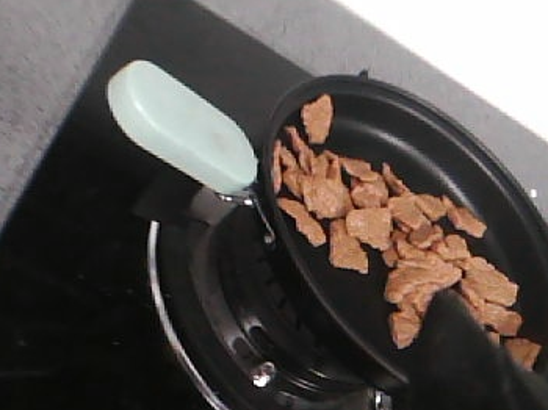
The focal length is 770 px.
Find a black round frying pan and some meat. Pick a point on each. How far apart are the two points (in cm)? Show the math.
Black round frying pan: at (384, 124), depth ≈ 38.2 cm
Meat: at (317, 115), depth ≈ 35.1 cm
Difference in the image plane ≈ 3.8 cm
Depth difference = 38.2 − 35.1 = 3.1 cm
Total distance = √(difference in the image plane² + depth difference²) = √(3.8² + 3.1²) = 4.9 cm
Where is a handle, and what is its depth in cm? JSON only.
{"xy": [165, 116], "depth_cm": 24.0}
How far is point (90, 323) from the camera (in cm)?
32.1
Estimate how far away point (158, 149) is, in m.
0.243
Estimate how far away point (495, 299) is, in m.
0.351
